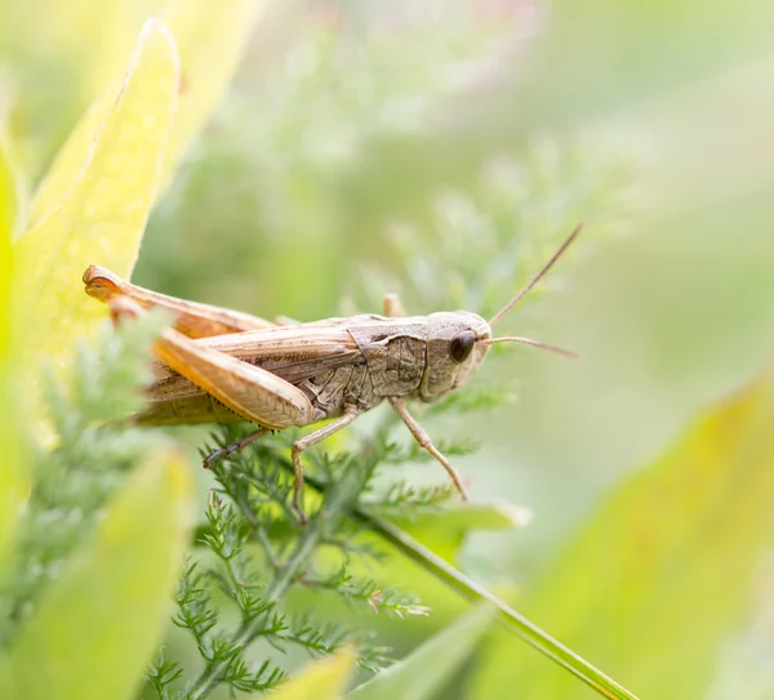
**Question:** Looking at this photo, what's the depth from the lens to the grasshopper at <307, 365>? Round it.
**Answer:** about 6 cm

